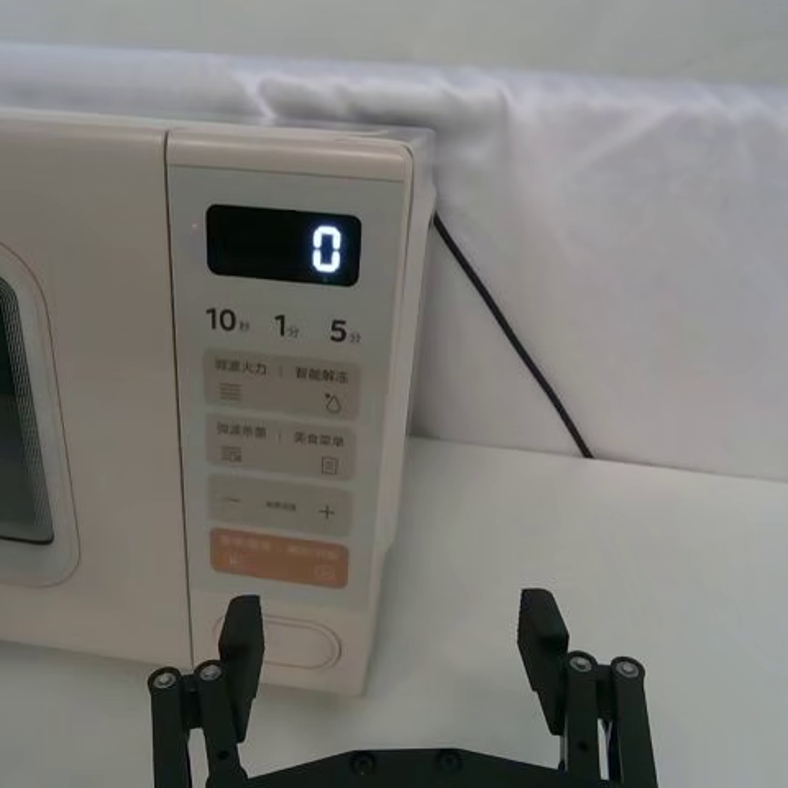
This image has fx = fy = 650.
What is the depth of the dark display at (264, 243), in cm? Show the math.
Real size ≈ 5.3 cm
Endpoints: (206, 239), (359, 251)
Size in the image = √((359 − 206)² + (251 − 239)²) = 153 px
Distance = focal length × real size / size in the image = 650 × 5.3 / 153 = 22.5 cm
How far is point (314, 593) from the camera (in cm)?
28.2
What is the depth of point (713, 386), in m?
0.523
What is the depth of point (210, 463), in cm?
26.1
